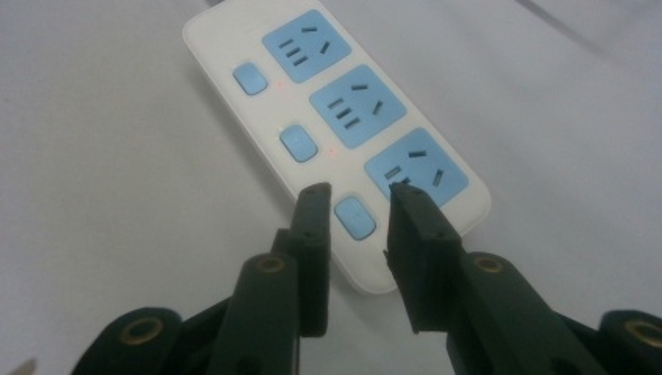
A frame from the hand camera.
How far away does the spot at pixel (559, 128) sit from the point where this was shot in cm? 18.9 cm
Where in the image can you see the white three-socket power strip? (336, 133)
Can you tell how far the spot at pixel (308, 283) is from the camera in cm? 7.6 cm
